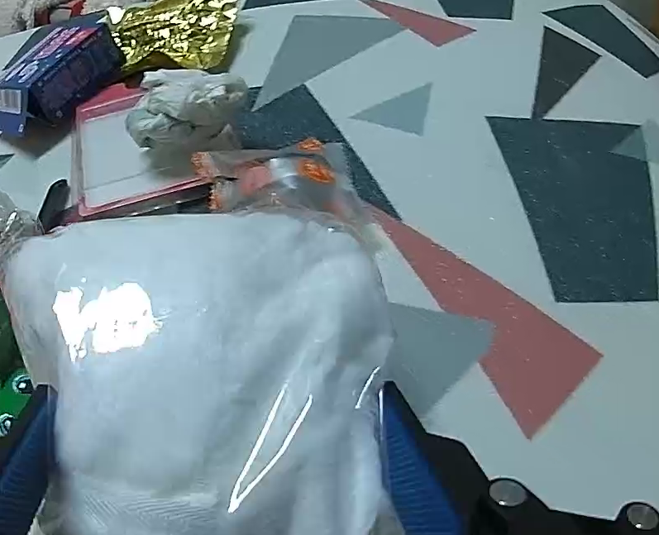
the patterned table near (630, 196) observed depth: 258 mm
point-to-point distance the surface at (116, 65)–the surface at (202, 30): 75 mm
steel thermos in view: no
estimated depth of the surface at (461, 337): 211 mm
